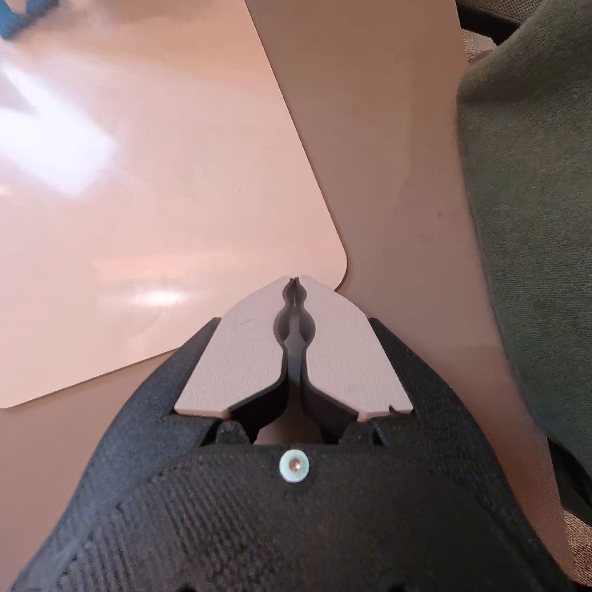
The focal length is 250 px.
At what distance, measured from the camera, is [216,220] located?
6.15 inches

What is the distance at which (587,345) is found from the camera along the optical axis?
0.352 feet

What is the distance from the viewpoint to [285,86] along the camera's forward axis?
0.169 m

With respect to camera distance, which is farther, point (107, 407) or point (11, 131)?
point (11, 131)

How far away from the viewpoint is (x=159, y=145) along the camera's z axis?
16.5 cm

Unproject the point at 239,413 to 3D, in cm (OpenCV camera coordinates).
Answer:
(-1.5, 3.0, 6.4)

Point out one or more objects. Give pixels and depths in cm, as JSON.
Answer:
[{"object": "table", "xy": [394, 166], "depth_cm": 15.9}, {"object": "dark green sleeve", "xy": [532, 192], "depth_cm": 12.5}, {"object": "whiteboard", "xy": [154, 199], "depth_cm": 16.0}]

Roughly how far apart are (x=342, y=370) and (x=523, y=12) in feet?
1.326

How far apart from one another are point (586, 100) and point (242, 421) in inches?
7.21

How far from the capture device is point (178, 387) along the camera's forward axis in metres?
0.069

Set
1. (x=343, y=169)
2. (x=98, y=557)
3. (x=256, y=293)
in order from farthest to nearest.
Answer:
1. (x=343, y=169)
2. (x=256, y=293)
3. (x=98, y=557)

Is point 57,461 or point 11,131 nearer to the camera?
point 57,461

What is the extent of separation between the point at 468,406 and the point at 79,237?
0.831 ft

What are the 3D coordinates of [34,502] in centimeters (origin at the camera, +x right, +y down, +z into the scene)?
(-14.4, 11.3, 13.6)

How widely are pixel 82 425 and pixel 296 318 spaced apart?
5.36 inches

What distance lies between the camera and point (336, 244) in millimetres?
151

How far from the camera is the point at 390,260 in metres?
0.150

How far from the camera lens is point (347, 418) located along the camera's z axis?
6.6cm
